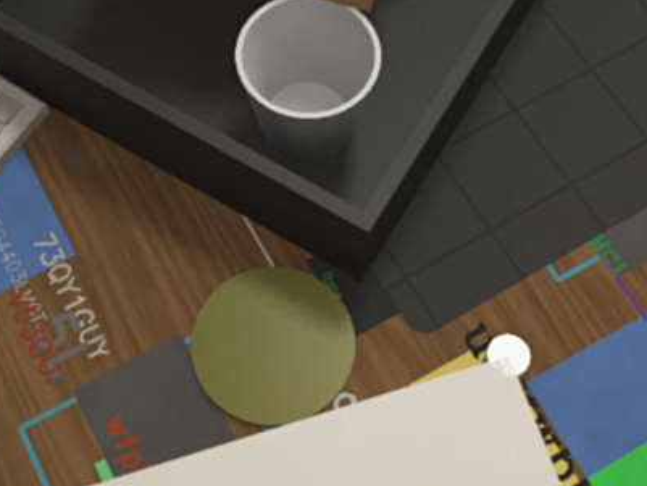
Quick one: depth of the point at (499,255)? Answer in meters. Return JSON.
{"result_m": 0.666}

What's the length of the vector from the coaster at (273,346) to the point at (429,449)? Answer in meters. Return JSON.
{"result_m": 0.300}

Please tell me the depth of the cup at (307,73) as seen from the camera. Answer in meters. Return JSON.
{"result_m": 0.691}

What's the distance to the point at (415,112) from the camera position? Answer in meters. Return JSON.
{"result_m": 0.697}

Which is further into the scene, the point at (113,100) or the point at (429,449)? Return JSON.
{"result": "point at (113,100)"}

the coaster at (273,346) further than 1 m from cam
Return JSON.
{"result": false}

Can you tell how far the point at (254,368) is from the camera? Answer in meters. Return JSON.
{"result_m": 0.634}

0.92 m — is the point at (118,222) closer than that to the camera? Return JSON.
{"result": true}

